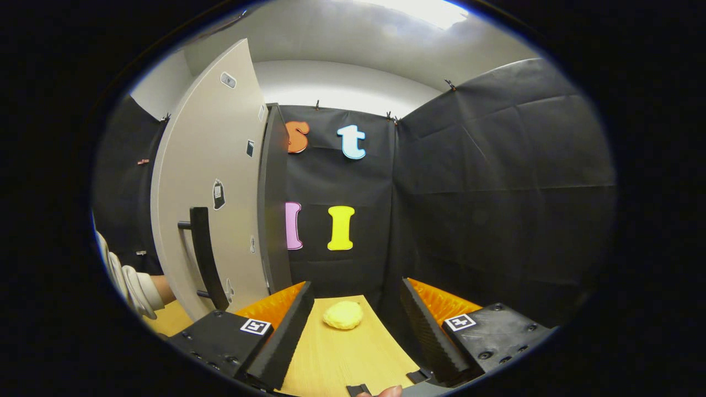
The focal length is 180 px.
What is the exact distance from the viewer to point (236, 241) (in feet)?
0.87

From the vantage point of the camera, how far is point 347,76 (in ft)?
3.78

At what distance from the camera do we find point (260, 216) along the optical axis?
0.38 m

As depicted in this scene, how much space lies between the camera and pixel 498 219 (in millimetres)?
434

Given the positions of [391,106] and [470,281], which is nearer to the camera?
[470,281]

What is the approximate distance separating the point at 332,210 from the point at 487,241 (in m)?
0.78

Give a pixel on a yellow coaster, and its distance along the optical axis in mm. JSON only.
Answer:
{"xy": [343, 315], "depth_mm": 536}

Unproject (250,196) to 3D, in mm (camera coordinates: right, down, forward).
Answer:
(-230, -17, 342)

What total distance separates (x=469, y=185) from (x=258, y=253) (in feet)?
2.39

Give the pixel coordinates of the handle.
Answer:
(207,259)

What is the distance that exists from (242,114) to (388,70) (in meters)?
1.87

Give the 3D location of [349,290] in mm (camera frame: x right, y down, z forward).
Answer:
(-27, 637, 1002)

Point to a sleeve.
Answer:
(129, 281)

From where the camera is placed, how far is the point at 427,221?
785 mm

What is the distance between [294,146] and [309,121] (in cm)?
21.9

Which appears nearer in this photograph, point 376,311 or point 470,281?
point 470,281

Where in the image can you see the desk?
(342,358)

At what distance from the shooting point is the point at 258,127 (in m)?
0.35

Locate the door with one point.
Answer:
(209, 182)

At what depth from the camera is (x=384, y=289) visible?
3.463 ft

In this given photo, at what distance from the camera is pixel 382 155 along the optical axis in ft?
3.57

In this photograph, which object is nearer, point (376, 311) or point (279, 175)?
point (279, 175)
